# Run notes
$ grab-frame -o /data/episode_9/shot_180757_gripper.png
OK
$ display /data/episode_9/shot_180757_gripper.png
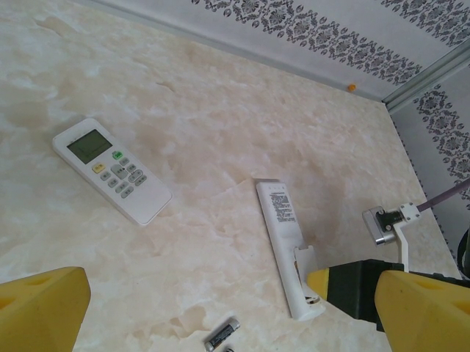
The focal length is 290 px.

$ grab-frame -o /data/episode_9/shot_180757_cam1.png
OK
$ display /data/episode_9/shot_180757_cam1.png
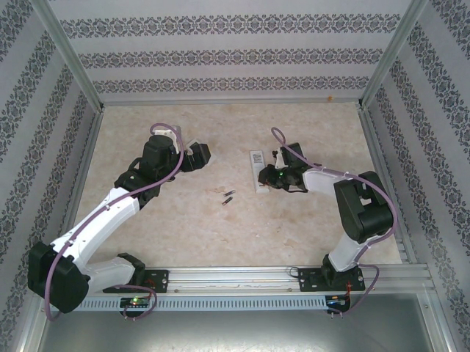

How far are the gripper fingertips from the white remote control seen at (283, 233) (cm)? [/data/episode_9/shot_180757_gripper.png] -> 29.7 cm from the fingertips.
